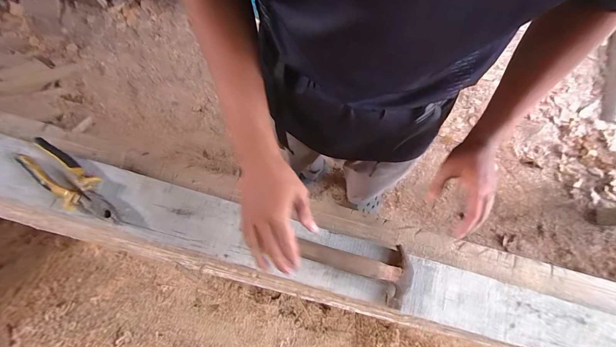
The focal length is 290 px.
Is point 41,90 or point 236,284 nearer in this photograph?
point 236,284

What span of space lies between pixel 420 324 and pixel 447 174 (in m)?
0.283

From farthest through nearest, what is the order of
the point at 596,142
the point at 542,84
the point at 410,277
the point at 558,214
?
the point at 596,142 → the point at 558,214 → the point at 410,277 → the point at 542,84

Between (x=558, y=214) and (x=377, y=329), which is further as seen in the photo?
(x=558, y=214)

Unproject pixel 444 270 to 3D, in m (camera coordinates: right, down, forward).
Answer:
(0.241, 0.172, 0.497)

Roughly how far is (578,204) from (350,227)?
150.1cm

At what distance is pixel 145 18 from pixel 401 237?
187.0 centimetres

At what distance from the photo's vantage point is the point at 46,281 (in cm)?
67.4

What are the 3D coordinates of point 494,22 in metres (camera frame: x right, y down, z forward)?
(0.150, -0.121, 0.225)

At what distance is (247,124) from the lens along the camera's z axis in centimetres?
39.5

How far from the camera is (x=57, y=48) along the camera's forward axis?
63.92 inches

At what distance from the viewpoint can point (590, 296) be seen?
55.4 cm

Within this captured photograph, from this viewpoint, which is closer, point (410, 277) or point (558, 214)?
point (410, 277)

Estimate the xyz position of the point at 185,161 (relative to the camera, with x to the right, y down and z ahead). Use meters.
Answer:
(-0.566, -0.057, 1.343)

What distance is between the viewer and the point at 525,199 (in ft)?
4.412

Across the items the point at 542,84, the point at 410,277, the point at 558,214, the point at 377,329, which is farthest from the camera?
the point at 558,214

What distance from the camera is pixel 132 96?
150.9cm

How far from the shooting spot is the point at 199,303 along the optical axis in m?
0.626

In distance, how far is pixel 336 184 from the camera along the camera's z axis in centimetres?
136.3

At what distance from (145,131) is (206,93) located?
1.138 feet

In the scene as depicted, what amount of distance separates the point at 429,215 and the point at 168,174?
1157mm

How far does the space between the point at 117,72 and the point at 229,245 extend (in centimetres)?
154.3

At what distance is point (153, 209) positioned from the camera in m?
0.482
